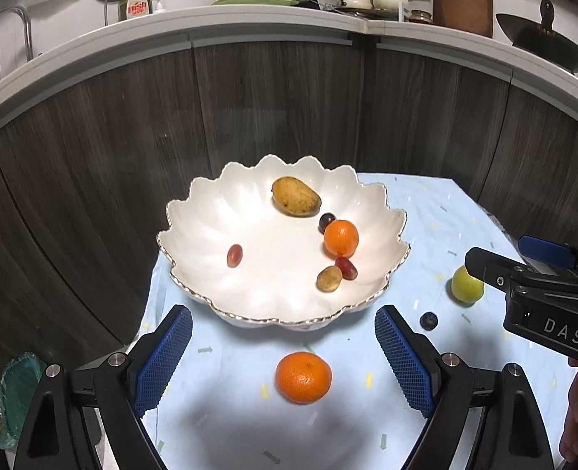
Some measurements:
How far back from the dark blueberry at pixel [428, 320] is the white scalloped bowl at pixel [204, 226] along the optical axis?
0.089m

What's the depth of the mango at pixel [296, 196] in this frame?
0.353m

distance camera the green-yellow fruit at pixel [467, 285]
0.236m

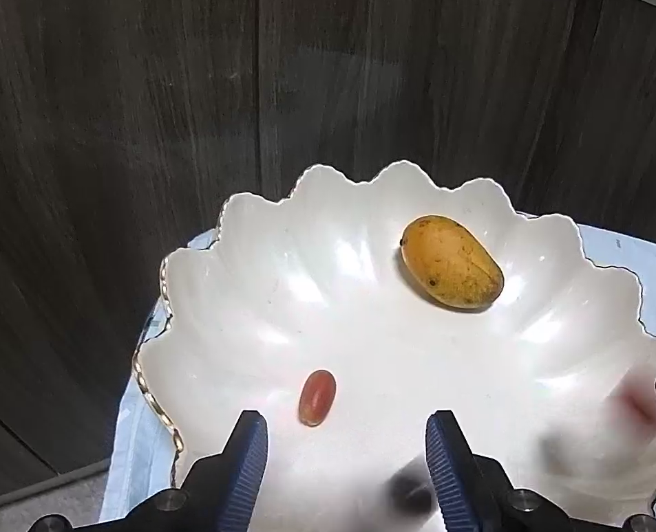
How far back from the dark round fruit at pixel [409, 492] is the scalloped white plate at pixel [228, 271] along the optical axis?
0.052m

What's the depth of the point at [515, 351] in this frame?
0.252m

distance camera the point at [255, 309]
0.242m

